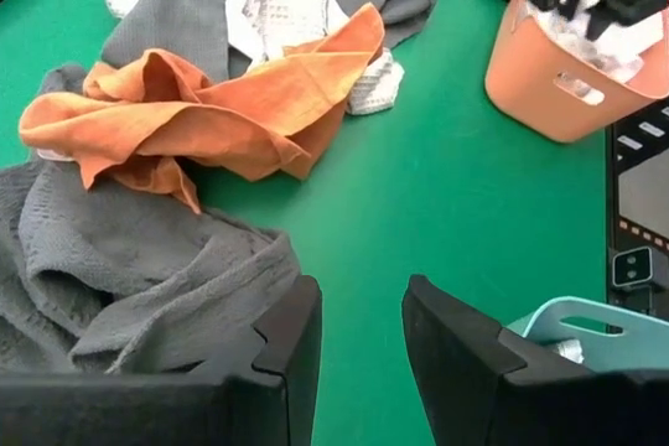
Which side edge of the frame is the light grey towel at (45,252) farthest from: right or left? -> Right
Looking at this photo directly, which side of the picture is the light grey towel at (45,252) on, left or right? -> Left
